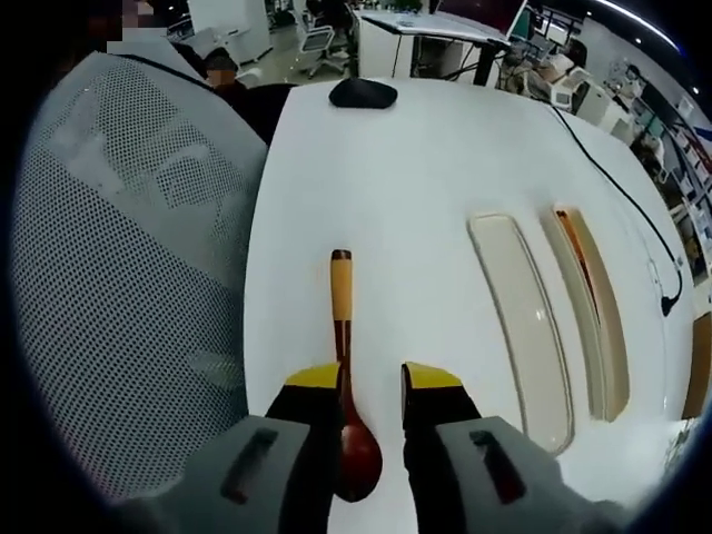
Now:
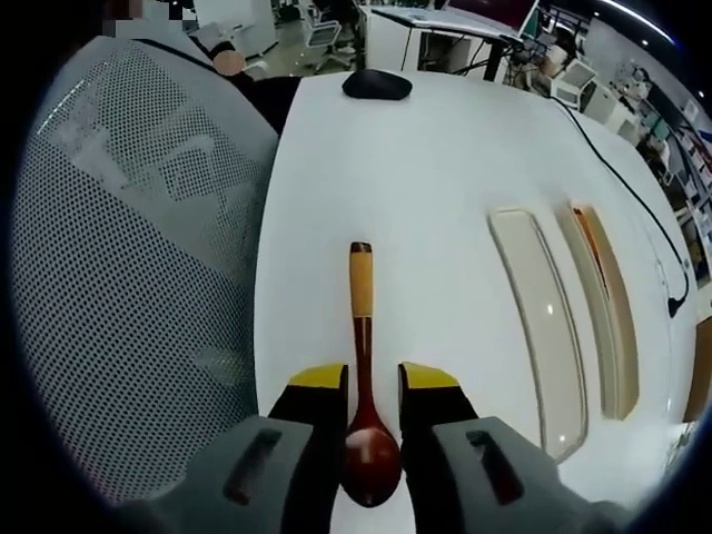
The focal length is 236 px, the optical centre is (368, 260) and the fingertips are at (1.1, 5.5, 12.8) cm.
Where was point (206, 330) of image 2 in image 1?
[199, 333]
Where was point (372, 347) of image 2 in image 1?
[351, 349]
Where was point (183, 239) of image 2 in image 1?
[177, 245]
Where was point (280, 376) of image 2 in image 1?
[268, 377]
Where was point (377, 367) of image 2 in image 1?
[356, 368]
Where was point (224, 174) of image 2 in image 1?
[216, 181]
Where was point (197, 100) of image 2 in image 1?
[188, 113]
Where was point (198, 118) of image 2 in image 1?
[189, 130]
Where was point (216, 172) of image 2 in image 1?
[209, 180]
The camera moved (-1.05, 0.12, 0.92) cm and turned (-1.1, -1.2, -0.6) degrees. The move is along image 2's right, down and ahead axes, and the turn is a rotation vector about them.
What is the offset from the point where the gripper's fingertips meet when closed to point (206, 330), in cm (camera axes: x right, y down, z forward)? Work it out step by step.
Match in image 1: (199, 333)
Lens distortion: too large to triangulate
Depth by eye ≈ 14.3 cm
Right of the camera ≈ -12.4 cm
Down from the camera ≈ 5.4 cm
From the fingertips = (right, down, depth) - fingertips = (-12.4, 5.4, 14.3) - (1.1, 5.5, 12.8) = (-13.5, -0.1, 1.5) cm
Between the fingers? no
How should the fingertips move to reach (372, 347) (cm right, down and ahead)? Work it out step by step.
Match in image 1: (351, 349)
Lens distortion: too large to triangulate
Depth by eye ≈ 14.7 cm
Right of the camera ≈ 0.3 cm
Down from the camera ≈ 5.7 cm
From the fingertips = (right, down, depth) - fingertips = (0.3, 5.7, 14.7) - (1.1, 5.5, 12.8) = (-0.8, 0.2, 1.9) cm
Between the fingers? no
